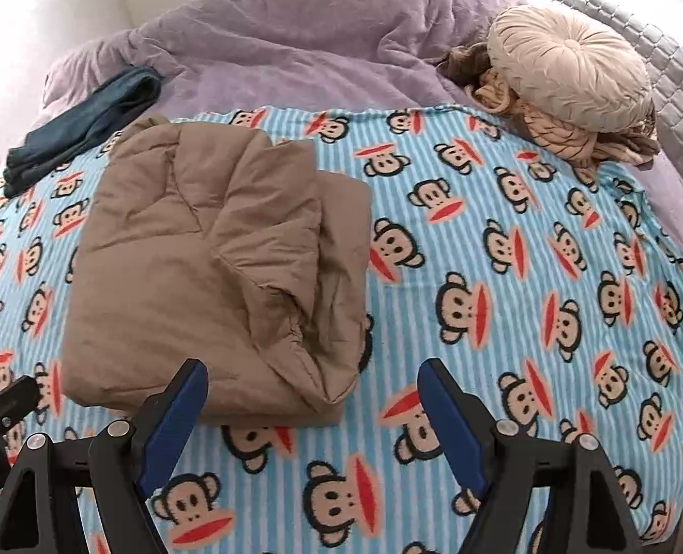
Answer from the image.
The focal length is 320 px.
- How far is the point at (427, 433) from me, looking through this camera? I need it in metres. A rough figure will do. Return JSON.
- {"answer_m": 0.26}
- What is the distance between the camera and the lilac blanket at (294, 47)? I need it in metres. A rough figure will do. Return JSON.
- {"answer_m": 0.66}
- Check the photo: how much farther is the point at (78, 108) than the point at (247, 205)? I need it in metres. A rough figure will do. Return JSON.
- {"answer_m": 0.26}
